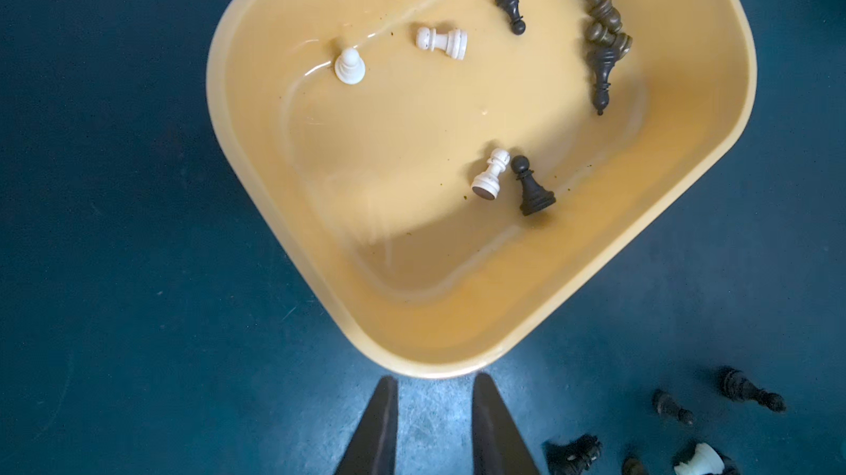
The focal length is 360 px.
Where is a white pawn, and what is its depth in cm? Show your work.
Position in the image: (433, 41)
Edges: (417, 35), (466, 46)
Span in pixels = sqrt((466 - 417)**2 + (46 - 35)**2) = 50 px
True span ~ 2.8 cm
Depth = focal length * true span / span in pixels = 360 * 2.8 / 50 = 20.2 cm
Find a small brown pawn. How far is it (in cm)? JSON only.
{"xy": [666, 407], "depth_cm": 23.8}
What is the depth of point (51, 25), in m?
0.16
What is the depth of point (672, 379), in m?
0.25
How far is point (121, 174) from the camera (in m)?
0.17
